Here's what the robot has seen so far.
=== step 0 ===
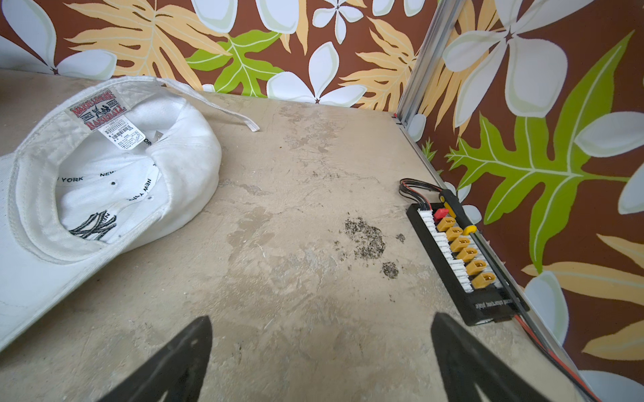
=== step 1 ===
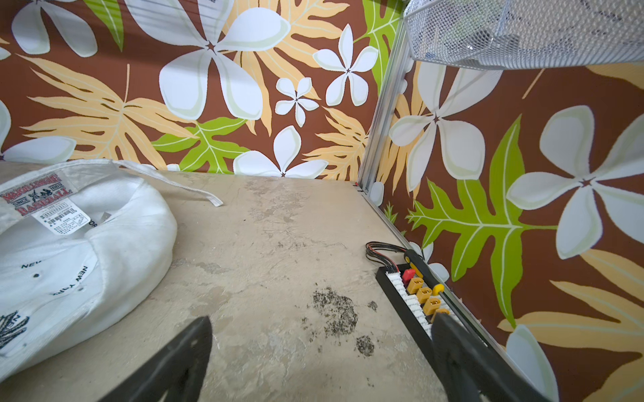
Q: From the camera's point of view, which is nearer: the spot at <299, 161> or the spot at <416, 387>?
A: the spot at <416, 387>
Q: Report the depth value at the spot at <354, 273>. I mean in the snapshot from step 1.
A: 12.0 inches
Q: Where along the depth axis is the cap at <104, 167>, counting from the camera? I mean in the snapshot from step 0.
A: 10.7 inches
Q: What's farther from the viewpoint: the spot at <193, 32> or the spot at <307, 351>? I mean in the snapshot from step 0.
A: the spot at <193, 32>
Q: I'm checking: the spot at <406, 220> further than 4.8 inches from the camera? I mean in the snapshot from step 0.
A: yes
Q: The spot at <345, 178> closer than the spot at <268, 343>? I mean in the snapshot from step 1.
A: no
